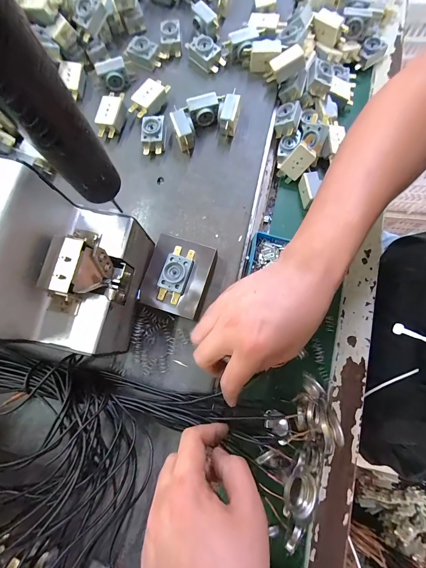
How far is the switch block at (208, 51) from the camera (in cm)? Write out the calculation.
Endpoints: (194, 36), (223, 66)
True size: about 5.6 cm
Size in pixels = sqrt((223 - 194)^2 + (66 - 36)^2) = 42 px
Focal length: about 280 px
Distance = focal length * true size / size in pixels = 280 * 5.6 / 42 = 37.3 cm
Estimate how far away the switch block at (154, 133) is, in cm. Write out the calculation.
Endpoints: (153, 115), (153, 154)
True size: about 4.9 cm
Size in pixels = 154 - 115 = 39 px
Distance = focal length * true size / size in pixels = 280 * 4.9 / 39 = 35.2 cm
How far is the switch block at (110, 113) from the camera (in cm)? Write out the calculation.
Endpoints: (110, 93), (102, 137)
True size: about 5.8 cm
Size in pixels = sqrt((110 - 102)^2 + (137 - 93)^2) = 45 px
Distance = focal length * true size / size in pixels = 280 * 5.8 / 45 = 36.1 cm
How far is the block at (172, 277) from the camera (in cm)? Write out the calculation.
Endpoints: (191, 241), (167, 312)
True size: about 8.3 cm
Size in pixels = sqrt((191 - 167)^2 + (312 - 241)^2) = 75 px
Distance = focal length * true size / size in pixels = 280 * 8.3 / 75 = 31.0 cm
